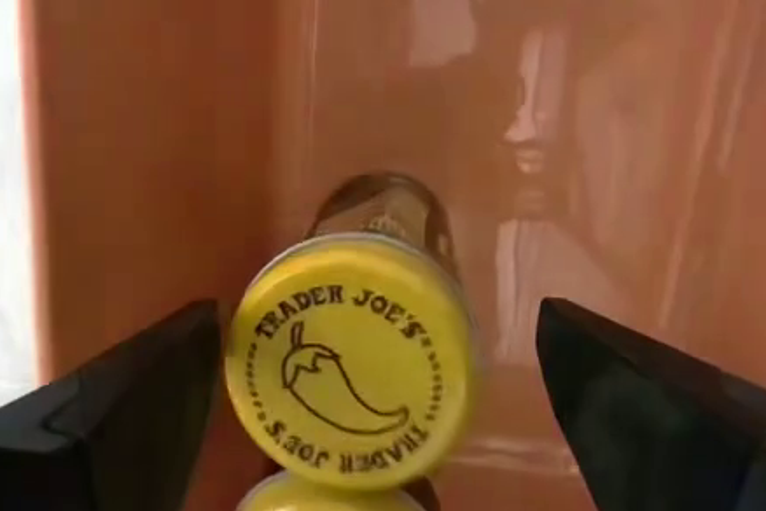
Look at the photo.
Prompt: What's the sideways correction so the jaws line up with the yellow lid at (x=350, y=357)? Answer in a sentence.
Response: It comes to 7mm left.

